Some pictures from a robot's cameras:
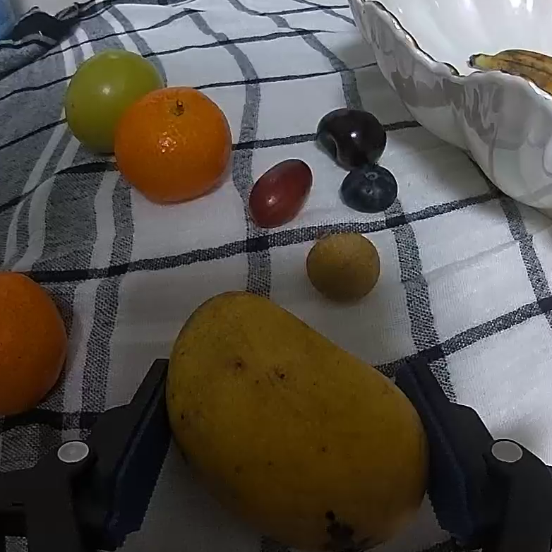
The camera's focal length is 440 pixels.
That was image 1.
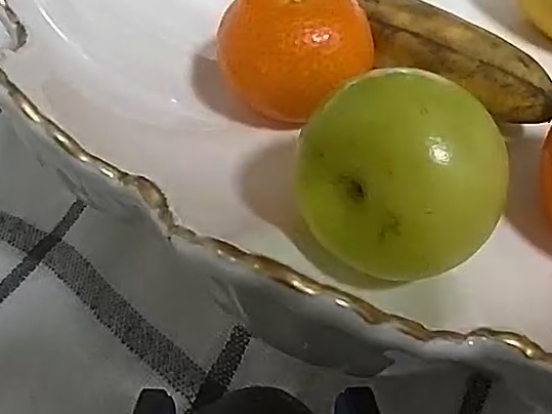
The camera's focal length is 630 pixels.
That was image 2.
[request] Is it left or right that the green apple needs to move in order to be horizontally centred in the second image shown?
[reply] left
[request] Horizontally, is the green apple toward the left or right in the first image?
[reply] left
